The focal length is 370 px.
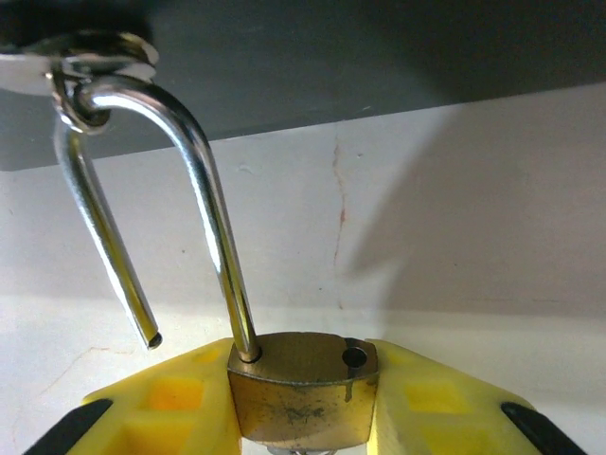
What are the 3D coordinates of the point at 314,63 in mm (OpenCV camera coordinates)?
(2, -28, 64)

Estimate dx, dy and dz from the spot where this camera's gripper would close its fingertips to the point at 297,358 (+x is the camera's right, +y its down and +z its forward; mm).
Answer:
(-2, -6, -17)

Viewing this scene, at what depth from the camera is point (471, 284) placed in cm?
8.6

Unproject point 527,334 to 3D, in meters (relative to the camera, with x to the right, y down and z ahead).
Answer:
(0.050, 0.024, 0.082)

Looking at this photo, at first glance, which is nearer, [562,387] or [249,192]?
[562,387]

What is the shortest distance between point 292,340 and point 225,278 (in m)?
0.024

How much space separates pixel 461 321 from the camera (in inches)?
3.42

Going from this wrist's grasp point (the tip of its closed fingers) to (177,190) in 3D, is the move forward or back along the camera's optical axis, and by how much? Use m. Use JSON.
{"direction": "forward", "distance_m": 0.021}

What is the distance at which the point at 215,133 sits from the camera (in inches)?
4.00

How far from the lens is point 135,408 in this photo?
0.062 m

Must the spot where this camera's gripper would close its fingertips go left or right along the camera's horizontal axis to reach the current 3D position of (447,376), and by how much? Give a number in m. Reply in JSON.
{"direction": "right", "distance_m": 0.027}

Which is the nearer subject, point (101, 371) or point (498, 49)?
point (498, 49)

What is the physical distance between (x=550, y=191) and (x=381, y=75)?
4.5 cm

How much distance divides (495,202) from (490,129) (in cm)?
1.6

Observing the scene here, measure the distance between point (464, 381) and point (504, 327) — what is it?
0.069 ft

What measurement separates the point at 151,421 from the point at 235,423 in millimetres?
18

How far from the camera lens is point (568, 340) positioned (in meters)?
0.079

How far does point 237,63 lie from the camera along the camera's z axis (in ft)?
0.207

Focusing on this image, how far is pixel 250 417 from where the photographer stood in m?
0.076

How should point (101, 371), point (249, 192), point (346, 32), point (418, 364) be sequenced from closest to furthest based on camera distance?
1. point (346, 32)
2. point (418, 364)
3. point (249, 192)
4. point (101, 371)

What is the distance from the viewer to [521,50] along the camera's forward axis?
6.2 cm

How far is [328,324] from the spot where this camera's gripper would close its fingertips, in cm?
1.1

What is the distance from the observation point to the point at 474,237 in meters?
0.085

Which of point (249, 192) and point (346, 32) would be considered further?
point (249, 192)

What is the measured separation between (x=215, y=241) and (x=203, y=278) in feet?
0.174

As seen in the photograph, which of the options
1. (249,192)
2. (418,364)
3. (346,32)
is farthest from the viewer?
(249,192)

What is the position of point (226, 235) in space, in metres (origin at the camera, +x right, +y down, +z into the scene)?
(-0.013, 0.001, 0.064)
